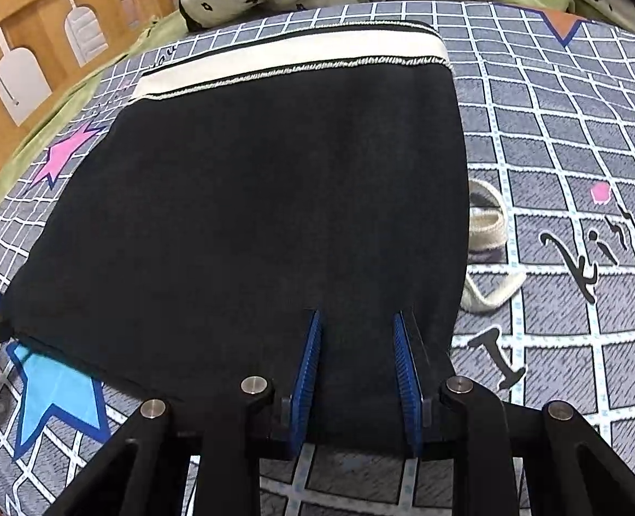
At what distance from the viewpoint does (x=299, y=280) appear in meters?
0.145

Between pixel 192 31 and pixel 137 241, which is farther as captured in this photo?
pixel 192 31

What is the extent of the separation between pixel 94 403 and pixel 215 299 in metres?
0.105

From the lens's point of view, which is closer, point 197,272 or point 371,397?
point 371,397

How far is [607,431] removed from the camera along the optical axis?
8.8 centimetres

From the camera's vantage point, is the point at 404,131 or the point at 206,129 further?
the point at 206,129

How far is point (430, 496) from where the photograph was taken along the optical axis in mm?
100

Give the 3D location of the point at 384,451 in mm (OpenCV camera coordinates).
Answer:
(23, 75, 113)

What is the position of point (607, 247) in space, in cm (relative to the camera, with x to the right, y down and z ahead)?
(15.9, -0.3, 13.6)

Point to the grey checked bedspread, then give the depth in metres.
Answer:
[625,138], 0.175 metres

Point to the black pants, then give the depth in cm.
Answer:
(253,214), 16.7 cm

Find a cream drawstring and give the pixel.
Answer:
(486, 241)

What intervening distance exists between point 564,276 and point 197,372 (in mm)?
181

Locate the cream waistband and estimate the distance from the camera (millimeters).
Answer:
[292, 58], 202 millimeters

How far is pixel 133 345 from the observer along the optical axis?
153mm

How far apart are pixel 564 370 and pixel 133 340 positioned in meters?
0.207

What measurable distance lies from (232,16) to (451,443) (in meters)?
0.721

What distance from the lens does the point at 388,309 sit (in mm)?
129

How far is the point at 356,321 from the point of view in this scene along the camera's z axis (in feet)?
0.425

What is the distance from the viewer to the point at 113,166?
0.237 metres

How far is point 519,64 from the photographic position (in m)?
0.252
